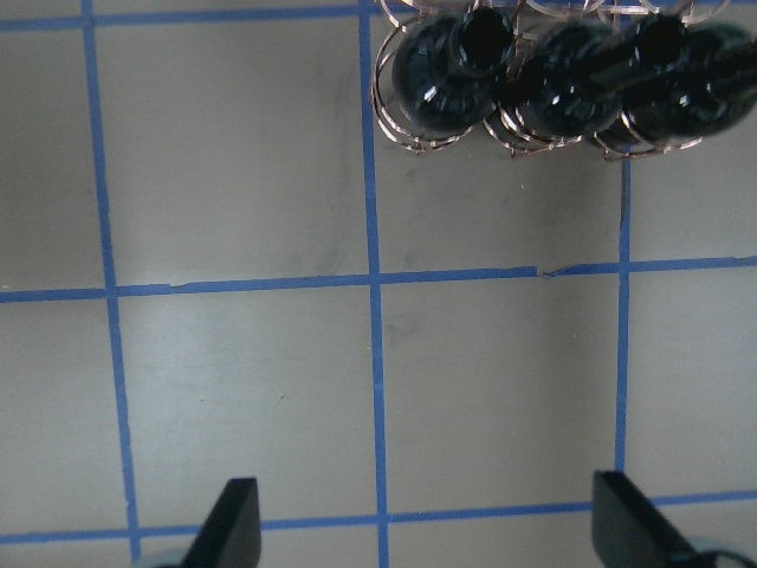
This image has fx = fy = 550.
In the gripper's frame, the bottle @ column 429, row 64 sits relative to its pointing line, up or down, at 171mm up.
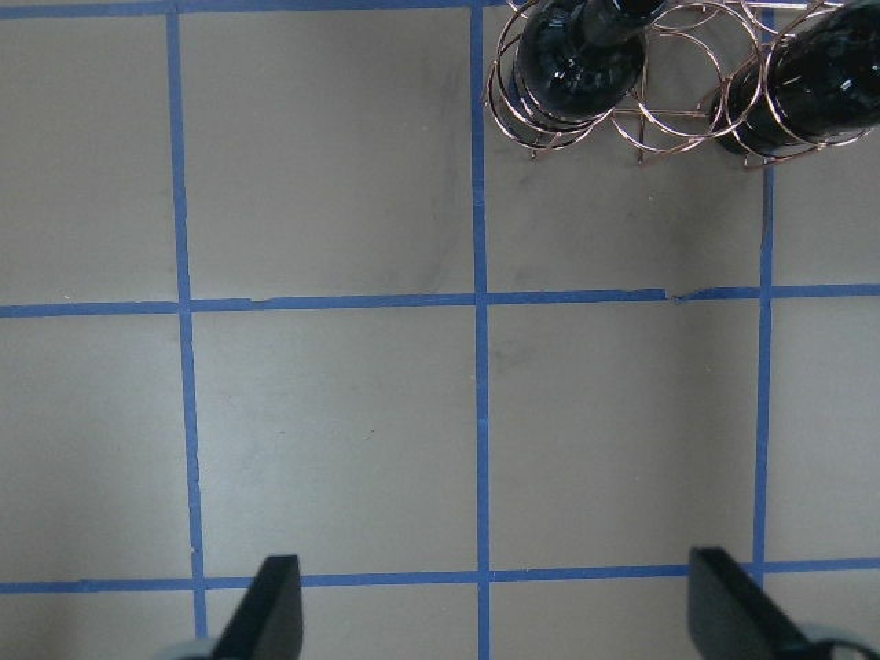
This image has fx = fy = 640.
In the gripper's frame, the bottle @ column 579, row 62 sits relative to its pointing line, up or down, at 183mm up.
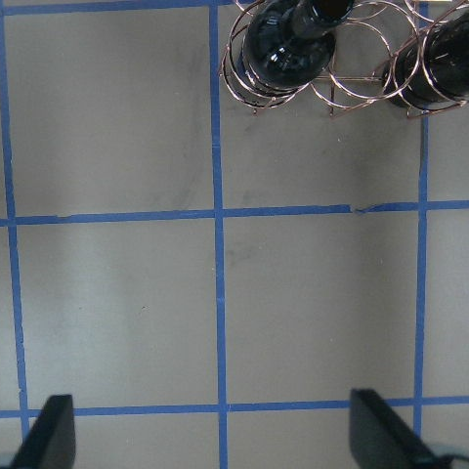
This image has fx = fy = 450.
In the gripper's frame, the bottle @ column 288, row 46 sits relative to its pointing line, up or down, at 181mm up.
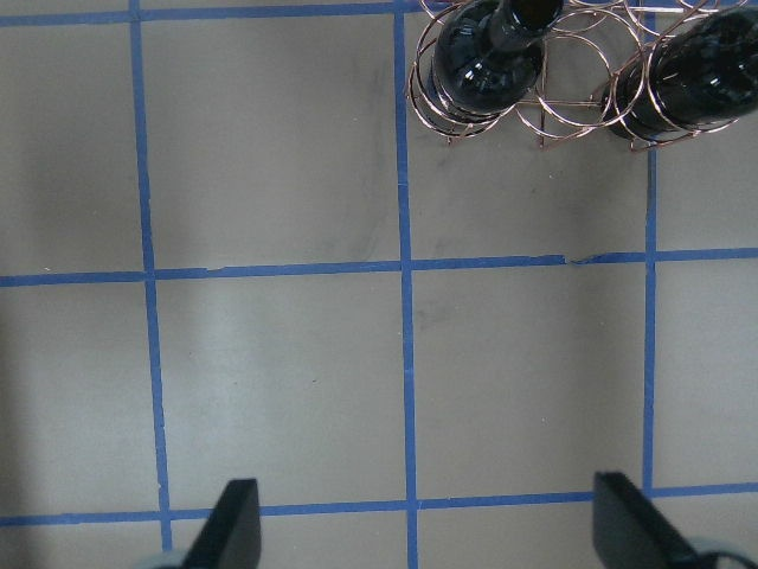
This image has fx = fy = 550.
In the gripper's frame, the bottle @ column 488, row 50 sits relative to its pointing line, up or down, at 182mm up.
